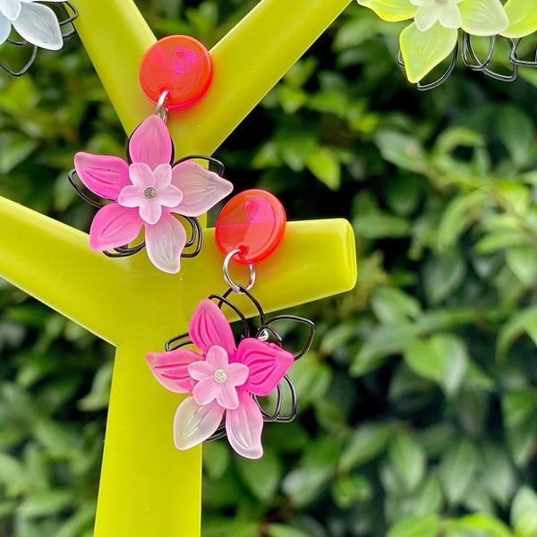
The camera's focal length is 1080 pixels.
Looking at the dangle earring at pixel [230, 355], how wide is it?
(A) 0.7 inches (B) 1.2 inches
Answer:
(B) 1.2 inches
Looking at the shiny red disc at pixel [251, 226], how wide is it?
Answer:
0.5 inches.
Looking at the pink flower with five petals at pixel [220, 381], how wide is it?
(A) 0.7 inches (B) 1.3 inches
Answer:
(B) 1.3 inches
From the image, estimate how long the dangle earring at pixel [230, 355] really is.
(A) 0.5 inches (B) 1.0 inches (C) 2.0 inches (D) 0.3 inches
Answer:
(C) 2.0 inches
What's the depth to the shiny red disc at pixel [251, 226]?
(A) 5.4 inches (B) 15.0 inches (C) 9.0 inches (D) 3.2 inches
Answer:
(C) 9.0 inches
